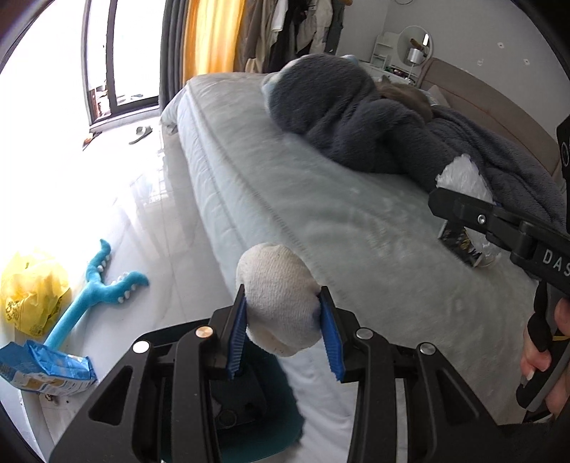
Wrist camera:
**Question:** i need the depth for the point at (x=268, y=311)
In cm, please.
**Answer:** 9.8

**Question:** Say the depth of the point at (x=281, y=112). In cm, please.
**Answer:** 33.4

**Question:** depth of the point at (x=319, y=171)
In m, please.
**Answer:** 0.291

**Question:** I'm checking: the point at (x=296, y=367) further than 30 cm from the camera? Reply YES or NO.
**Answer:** NO

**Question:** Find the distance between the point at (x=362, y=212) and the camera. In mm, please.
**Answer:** 239

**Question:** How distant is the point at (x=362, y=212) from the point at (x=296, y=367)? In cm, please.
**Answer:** 18.8

